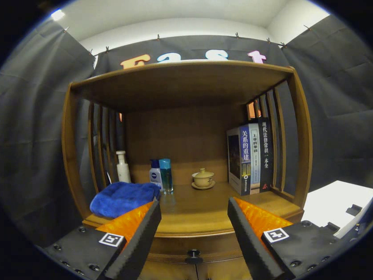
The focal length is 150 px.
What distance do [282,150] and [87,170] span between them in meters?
1.156

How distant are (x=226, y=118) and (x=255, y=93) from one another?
20.5 cm

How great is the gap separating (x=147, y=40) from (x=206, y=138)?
1219mm

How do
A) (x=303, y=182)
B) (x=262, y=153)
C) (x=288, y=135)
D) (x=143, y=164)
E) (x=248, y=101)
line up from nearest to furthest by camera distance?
1. (x=303, y=182)
2. (x=262, y=153)
3. (x=248, y=101)
4. (x=143, y=164)
5. (x=288, y=135)

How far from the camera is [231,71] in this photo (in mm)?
291

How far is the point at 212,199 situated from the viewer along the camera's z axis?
0.428 m

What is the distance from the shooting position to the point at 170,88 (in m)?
0.396

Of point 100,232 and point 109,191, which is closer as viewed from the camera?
point 100,232

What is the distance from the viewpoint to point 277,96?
35.4 centimetres

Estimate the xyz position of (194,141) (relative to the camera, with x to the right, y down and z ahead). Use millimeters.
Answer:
(33, 7, 621)

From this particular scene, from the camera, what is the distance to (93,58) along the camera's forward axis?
3.174 ft

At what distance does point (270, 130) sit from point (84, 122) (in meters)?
1.221

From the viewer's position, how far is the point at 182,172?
615mm

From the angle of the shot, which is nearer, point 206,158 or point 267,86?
point 267,86

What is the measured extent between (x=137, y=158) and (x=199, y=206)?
1.222 feet

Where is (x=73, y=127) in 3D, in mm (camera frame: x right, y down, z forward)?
(-295, -39, 293)

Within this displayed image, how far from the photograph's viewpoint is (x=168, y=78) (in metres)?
0.325

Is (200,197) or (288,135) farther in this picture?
(288,135)

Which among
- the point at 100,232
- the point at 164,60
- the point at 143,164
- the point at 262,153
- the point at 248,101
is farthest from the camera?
the point at 164,60

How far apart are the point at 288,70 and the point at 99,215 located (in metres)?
0.643

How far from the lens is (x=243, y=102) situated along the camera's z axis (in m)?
0.570

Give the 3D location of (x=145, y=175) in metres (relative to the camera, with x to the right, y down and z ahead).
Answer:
(-0.186, 0.183, 0.618)

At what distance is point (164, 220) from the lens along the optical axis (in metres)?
0.310
